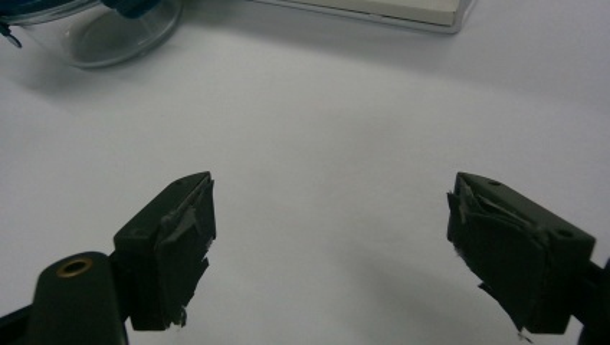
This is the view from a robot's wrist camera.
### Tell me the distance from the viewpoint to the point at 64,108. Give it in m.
Around 0.250 metres

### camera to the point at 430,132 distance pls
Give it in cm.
Around 17.8 centimetres

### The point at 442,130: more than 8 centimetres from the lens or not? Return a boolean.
True

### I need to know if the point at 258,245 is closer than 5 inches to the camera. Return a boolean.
False

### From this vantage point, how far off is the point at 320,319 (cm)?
Around 13.7 centimetres

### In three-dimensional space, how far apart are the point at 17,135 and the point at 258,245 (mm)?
Around 224 millimetres

